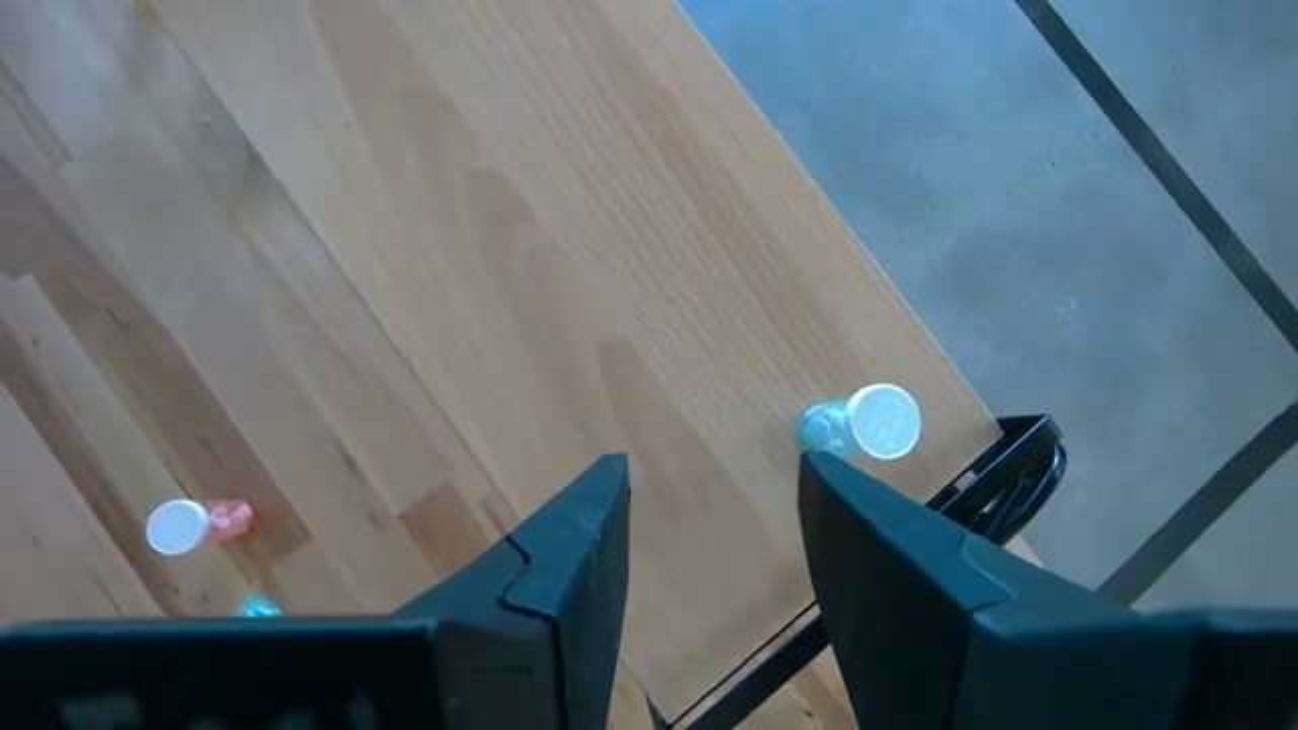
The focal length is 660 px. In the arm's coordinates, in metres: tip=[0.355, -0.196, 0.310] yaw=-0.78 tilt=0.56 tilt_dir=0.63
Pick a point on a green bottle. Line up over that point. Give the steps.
Green bottle: pixel (862, 424)
Where the gripper would land: (646, 490)
Error right in the image ≈ 0.069 m
Error up in the image ≈ 0.021 m
Image right, in the arm's axes = (cos(yaw), sin(yaw)) = (cos(-0.78), sin(-0.78)) = (0.711, -0.703)
Image up, in the arm's axes = (-sin(yaw), cos(yaw)) = (0.703, 0.711)
Move = error right × image right + error up × image up = 0.069 × (0.711, -0.703) + 0.021 × (0.703, 0.711) = (0.064, -0.034) m
Goal = tip + move = (0.355, -0.196) + (0.064, -0.034) = (0.419, -0.230) m
Length of the move = √(0.064² + (-0.034)²) = 0.072 m
Already lined up (within 0.02 m)? 0.072 ≥ 0.02, so no
